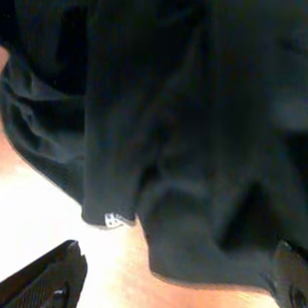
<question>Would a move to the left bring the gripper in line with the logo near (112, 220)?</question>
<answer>yep</answer>
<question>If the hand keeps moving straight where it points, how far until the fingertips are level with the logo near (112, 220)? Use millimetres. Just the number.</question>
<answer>84</answer>
